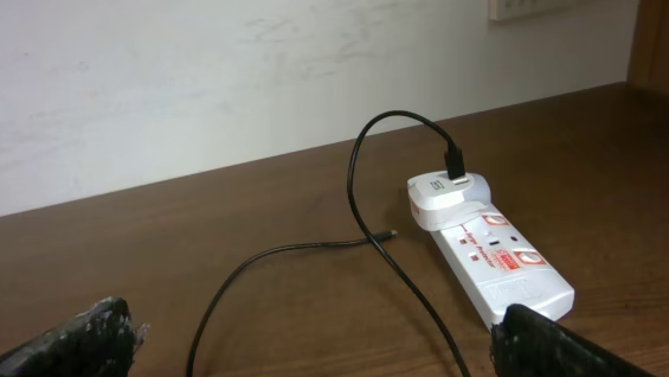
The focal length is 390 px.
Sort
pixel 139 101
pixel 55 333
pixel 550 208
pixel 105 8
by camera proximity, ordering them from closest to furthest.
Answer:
pixel 55 333
pixel 550 208
pixel 105 8
pixel 139 101

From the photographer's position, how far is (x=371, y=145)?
612 mm

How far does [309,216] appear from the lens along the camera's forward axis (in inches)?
18.22

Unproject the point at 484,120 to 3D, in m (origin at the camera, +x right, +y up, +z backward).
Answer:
(0.240, 0.109, -0.622)

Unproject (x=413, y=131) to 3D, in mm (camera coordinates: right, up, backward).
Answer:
(129, 94, -631)

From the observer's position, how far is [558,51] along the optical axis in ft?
2.058

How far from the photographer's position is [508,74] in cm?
63.2

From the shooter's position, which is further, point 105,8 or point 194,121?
point 194,121

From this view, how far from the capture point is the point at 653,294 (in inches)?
11.70

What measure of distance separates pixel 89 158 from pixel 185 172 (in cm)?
14.7

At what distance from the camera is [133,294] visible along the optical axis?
38.9cm

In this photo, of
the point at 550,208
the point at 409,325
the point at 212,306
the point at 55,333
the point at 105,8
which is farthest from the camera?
the point at 105,8

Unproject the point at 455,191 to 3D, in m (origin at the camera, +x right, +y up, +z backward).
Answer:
(0.109, -0.003, -0.353)

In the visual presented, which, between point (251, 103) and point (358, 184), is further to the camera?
point (251, 103)

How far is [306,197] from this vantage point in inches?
19.84

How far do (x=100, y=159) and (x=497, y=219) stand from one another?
57.6 cm

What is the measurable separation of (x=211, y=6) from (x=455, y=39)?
36.4cm

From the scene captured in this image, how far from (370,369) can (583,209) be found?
275 mm

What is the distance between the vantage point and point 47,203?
0.612 m

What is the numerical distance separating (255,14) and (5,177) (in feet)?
1.543

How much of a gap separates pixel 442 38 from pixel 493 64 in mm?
100

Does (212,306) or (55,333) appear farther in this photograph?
(212,306)

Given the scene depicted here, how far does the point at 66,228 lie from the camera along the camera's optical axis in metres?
0.536
